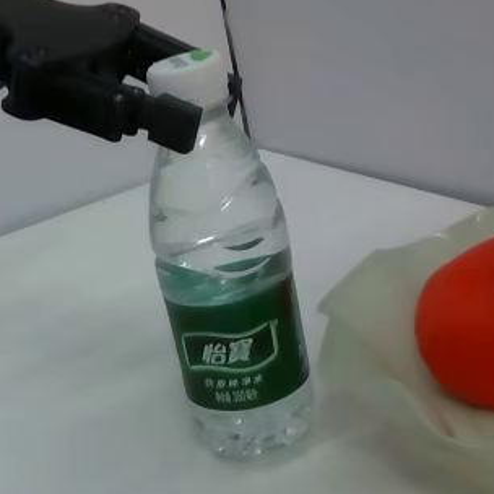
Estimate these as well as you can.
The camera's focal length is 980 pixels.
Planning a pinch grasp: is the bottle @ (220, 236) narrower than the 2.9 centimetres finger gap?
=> no
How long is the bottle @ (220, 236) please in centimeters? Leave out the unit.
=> 17.9
